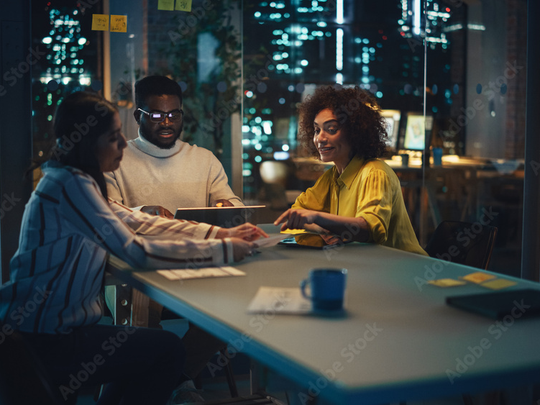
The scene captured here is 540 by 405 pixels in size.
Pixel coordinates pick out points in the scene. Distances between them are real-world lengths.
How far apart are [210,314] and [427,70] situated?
18.0 feet

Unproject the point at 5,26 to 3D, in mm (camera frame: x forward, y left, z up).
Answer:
(3193, 1281, 850)

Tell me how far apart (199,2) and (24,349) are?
10.6 feet

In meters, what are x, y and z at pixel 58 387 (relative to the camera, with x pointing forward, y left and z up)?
(1.75, 0.56, -0.49)

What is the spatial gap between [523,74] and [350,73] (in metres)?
1.87

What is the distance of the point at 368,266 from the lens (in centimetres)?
195

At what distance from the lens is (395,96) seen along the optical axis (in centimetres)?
733

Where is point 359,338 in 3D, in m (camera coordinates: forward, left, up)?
(1.20, -0.17, -0.25)

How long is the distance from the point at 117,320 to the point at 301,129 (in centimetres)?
124

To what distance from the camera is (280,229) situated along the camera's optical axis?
267 centimetres

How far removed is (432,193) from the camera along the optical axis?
21.9ft

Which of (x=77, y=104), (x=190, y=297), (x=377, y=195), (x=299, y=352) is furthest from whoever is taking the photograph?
(x=377, y=195)

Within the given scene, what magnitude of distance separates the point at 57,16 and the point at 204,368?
6.73ft

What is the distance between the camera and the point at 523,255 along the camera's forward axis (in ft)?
11.6

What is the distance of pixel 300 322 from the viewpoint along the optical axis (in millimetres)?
1309

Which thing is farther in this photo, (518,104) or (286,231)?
(518,104)

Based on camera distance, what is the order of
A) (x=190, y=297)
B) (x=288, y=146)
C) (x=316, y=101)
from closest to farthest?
(x=190, y=297) < (x=316, y=101) < (x=288, y=146)

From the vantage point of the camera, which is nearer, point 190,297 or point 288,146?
point 190,297

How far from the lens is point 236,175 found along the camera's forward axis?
14.5 feet

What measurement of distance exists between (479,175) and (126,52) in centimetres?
418

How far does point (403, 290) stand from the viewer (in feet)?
5.27

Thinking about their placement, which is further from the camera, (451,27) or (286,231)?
(451,27)

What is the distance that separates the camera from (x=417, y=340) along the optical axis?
119 cm
